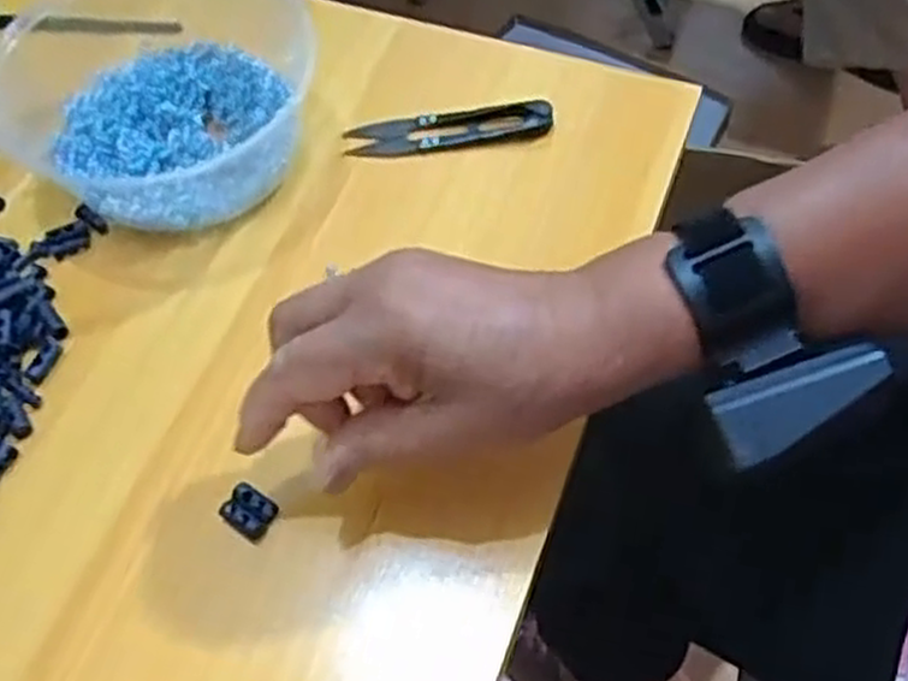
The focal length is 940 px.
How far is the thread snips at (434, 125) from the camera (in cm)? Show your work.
Edge pixels: (345, 140), (552, 112)
Real span ≈ 10.3 cm
Apparent span = √((552 - 345)² + (140 - 112)²) = 209 px
Distance from the camera = focal length × real span / apparent span = 940 × 10.3 / 209 = 46.3 cm
